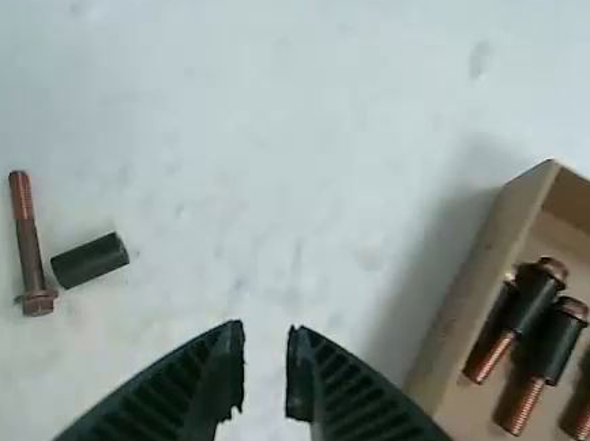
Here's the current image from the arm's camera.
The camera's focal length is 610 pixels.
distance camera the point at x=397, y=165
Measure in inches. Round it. 13 inches.
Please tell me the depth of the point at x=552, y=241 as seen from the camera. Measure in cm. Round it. 32 centimeters.
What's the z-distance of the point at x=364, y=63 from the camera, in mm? 335 millimeters.
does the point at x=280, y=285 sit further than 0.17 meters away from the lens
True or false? True.
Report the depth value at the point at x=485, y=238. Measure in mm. 300 millimeters.
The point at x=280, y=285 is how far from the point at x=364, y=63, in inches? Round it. 5 inches.
